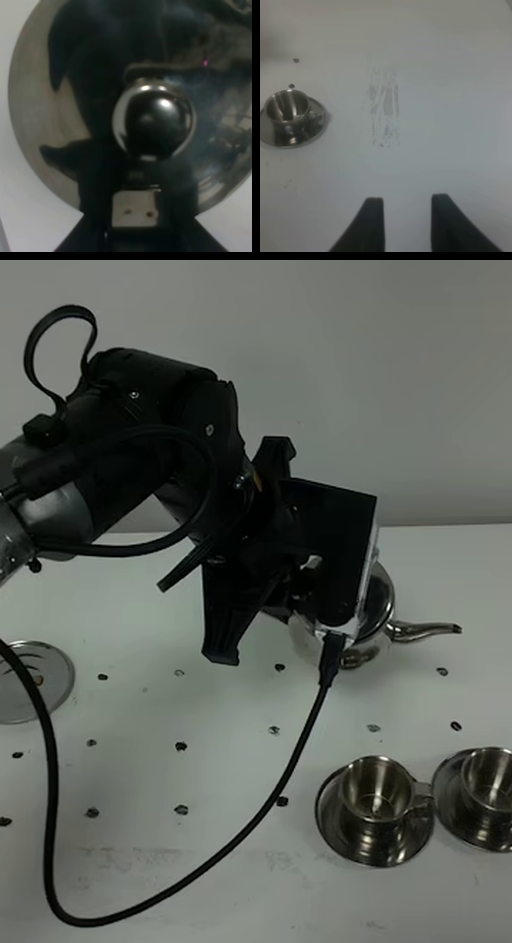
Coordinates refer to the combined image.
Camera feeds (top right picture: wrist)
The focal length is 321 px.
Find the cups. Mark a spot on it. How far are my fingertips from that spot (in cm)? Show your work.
Where the fingertips would meet: at (404, 213), depth ≈ 12.0 cm
Cups: at (287, 107), depth ≈ 43.9 cm
Ahead = object depth - fingertip depth = 43.9 - 12.0 = 31.9 cm
Right of the fingertips ≈ -14.5 cm
Down from the fingertips ≈ -6.2 cm
Distance = √(ahead² + right² + down²) = √(31.9² + (-14.5)² + (-6.2)²) = 35.6 cm
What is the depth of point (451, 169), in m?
0.415
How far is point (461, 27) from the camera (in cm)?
61.5
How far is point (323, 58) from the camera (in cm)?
54.8
